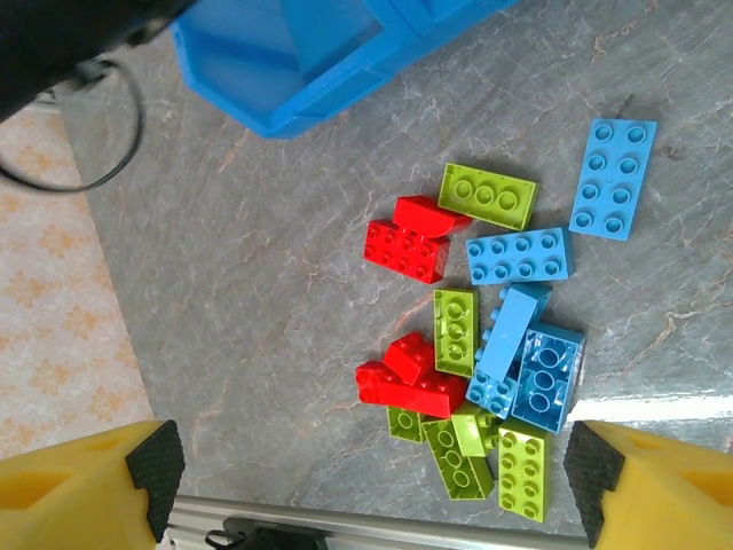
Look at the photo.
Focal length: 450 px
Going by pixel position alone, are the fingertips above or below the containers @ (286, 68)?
Below.
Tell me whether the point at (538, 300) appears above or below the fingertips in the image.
Above.
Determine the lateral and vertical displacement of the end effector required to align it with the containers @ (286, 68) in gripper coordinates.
Left: 7.2 centimeters and up: 6.2 centimeters.
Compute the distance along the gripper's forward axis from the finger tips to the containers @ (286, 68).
34.5 centimeters.
